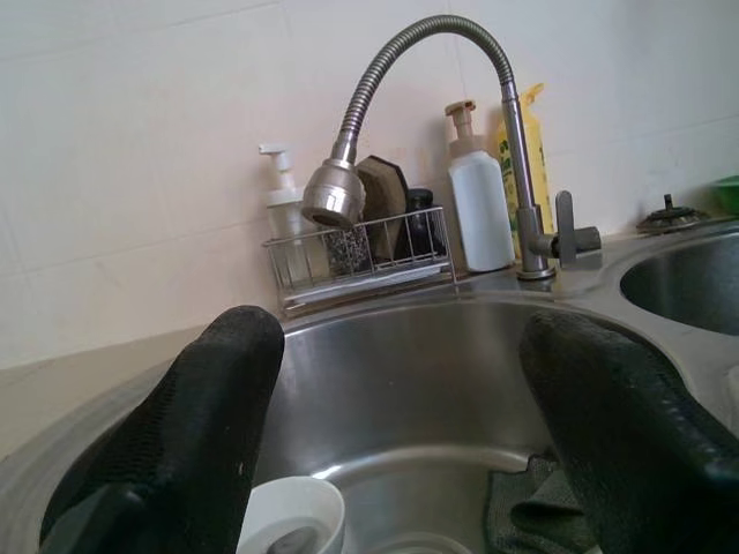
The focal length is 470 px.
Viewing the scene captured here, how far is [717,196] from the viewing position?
570 mm

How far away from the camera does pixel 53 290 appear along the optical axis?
22.07 inches

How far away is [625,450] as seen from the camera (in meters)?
0.067

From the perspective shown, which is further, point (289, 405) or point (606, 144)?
point (606, 144)

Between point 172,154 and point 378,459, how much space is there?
1.362 feet

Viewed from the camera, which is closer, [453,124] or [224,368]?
[224,368]

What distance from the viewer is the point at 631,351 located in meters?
0.073

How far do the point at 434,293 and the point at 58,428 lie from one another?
350 mm

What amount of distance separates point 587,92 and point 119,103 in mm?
556

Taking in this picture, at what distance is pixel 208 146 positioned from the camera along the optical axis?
0.549 m

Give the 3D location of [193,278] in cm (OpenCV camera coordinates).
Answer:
(-21.9, 0.3, 57.0)

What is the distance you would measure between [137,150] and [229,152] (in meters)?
0.105

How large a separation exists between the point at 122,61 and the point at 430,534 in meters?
0.589

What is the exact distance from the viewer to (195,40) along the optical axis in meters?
0.533

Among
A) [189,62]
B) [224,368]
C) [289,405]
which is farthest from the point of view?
[189,62]

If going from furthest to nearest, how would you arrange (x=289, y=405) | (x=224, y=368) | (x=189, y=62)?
(x=189, y=62), (x=289, y=405), (x=224, y=368)

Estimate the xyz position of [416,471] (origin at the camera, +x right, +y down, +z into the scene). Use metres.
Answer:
(0.043, 0.198, 0.476)

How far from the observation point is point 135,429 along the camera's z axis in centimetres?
6.1

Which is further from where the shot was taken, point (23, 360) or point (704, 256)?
point (23, 360)

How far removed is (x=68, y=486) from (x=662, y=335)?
1.209ft

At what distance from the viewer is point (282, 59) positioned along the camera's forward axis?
54.2cm

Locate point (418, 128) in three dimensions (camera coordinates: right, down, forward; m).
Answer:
(0.054, -0.177, 0.563)

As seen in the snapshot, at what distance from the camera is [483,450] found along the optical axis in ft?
1.549
